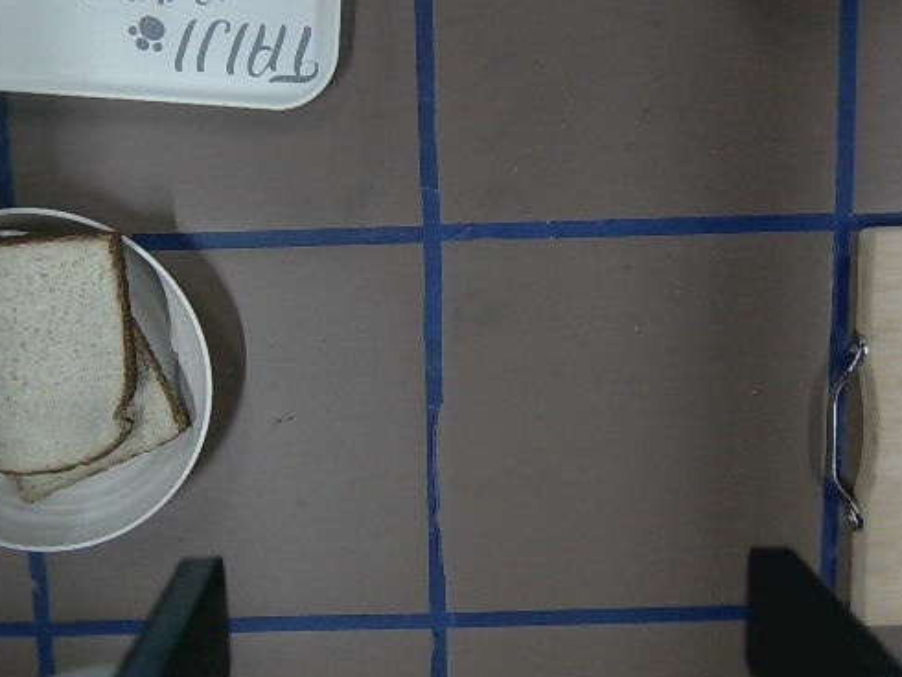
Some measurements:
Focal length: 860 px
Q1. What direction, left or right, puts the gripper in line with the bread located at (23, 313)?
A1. left

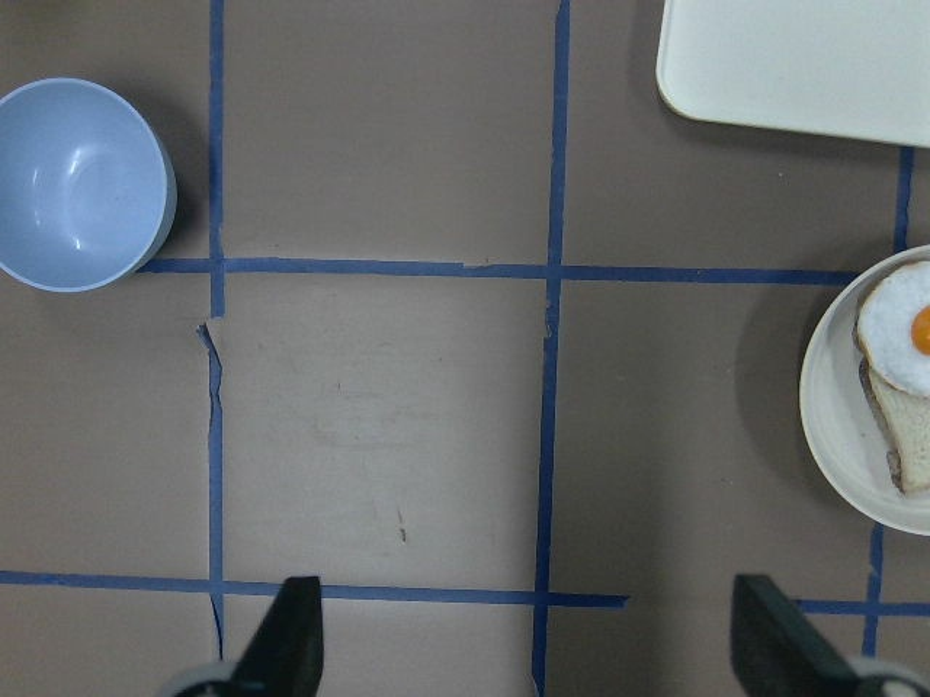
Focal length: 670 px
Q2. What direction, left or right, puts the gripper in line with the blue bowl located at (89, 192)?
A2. left

